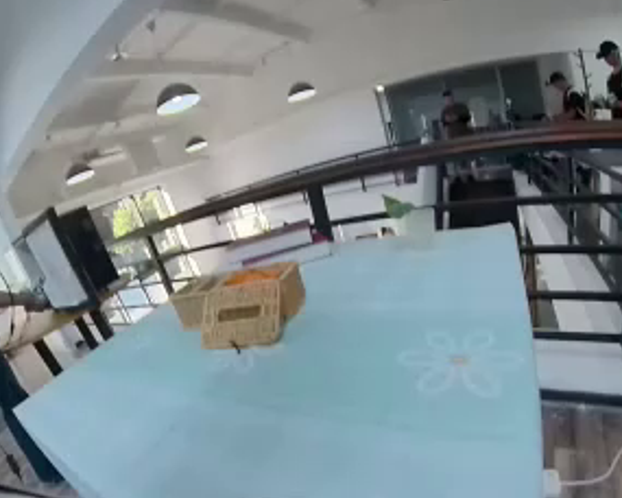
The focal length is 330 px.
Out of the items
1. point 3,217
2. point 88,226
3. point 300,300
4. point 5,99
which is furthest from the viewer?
point 3,217

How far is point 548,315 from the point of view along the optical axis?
1601 mm

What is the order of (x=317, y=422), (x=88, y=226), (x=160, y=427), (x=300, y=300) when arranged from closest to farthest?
(x=317, y=422)
(x=160, y=427)
(x=300, y=300)
(x=88, y=226)

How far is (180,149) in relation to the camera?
643.5 centimetres

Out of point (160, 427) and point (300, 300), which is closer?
point (160, 427)

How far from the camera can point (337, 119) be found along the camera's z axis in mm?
6181

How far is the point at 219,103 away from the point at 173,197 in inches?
80.10

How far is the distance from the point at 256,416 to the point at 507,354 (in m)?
0.351

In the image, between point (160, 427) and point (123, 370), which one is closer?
point (160, 427)

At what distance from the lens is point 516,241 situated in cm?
79.1

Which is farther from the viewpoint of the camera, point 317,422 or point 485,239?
point 485,239

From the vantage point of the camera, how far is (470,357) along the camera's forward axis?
0.416m

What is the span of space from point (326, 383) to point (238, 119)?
6669 mm

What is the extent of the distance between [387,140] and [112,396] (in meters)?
6.196

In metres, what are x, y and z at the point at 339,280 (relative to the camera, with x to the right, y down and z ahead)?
(0.069, 0.074, 0.799)

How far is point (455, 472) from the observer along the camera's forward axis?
0.834 feet

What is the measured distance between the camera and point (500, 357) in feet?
1.308

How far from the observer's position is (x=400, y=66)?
18.087 ft

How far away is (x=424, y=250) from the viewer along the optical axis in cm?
86.4

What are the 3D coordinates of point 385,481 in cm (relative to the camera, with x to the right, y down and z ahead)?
(7.8, 21.6, 26.2)

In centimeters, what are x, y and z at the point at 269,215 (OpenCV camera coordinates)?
(-82.3, -69.4, 677.2)

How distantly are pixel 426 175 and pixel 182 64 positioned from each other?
409.7cm

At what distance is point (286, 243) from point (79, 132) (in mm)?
5313
